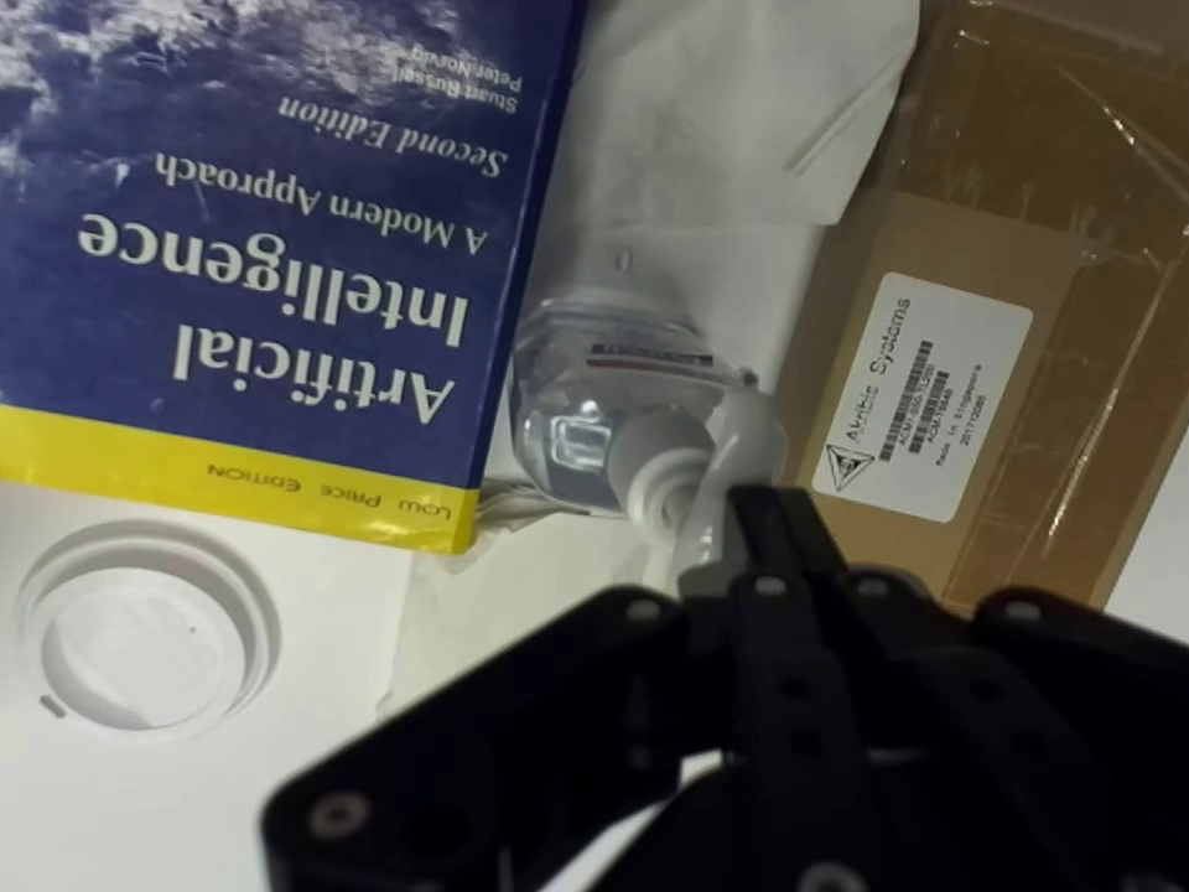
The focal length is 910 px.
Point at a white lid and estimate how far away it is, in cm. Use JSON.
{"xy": [144, 629], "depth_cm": 32.7}
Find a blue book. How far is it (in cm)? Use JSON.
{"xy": [200, 193], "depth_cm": 25.6}
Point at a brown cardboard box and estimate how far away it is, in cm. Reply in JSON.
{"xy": [1047, 245], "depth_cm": 28.7}
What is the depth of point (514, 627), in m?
0.356
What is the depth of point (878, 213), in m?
0.292
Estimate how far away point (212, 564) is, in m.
0.333
